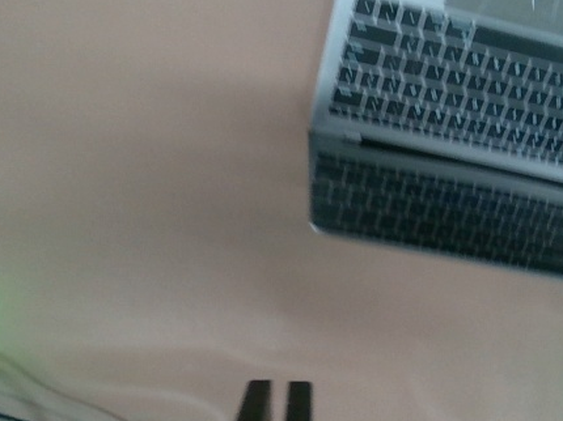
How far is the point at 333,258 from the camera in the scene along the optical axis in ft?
1.690

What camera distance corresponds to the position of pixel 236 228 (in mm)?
504

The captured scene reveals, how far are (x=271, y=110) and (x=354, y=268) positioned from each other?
0.604ft

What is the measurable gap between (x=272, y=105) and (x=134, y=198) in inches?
6.40

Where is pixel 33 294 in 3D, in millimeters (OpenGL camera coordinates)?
(-265, -91, -554)

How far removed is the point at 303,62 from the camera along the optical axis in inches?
16.89

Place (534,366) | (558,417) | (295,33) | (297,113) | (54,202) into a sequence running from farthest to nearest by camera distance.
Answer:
(558,417) → (534,366) → (54,202) → (297,113) → (295,33)

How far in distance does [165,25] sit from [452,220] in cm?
27.7

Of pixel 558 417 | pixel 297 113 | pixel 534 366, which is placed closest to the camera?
pixel 297 113

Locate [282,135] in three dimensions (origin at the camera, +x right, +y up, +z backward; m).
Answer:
(0.001, 0.068, -0.459)

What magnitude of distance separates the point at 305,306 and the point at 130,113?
0.861ft

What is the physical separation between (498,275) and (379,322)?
136 mm

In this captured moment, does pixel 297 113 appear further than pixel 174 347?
No

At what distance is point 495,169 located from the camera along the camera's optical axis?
18.08 inches

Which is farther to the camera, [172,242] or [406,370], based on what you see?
[406,370]

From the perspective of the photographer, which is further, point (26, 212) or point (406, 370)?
point (406, 370)

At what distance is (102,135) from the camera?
1.531 ft

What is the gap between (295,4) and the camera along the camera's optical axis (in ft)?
1.341

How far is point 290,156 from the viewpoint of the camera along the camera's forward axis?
18.42 inches

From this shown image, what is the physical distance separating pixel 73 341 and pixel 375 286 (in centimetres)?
34.3

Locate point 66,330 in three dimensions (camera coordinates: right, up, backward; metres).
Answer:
(-0.239, -0.134, -0.574)

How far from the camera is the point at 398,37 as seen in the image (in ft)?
1.345

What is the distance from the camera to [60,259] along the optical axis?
0.531m
